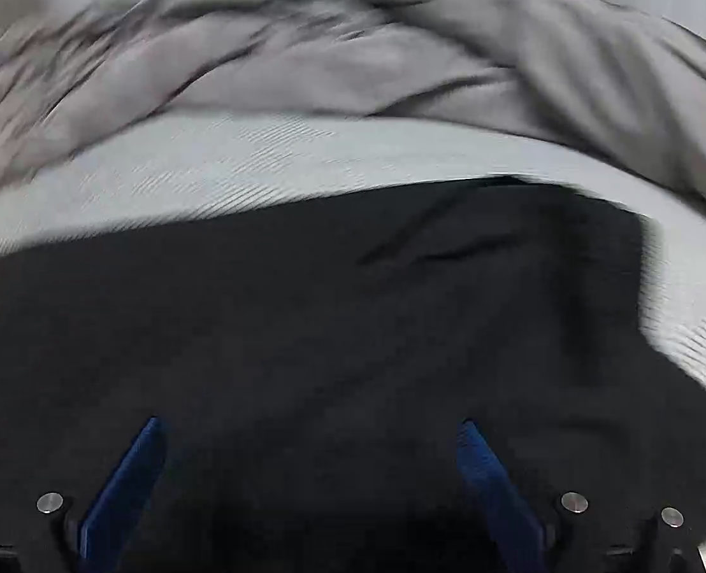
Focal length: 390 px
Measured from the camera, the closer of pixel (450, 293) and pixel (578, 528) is pixel (578, 528).
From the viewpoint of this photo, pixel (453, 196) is 25cm away.
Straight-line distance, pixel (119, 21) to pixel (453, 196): 77cm.
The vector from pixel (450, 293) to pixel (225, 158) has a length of 30cm.
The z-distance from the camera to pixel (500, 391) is 16cm.
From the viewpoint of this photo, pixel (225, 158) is 38cm away.
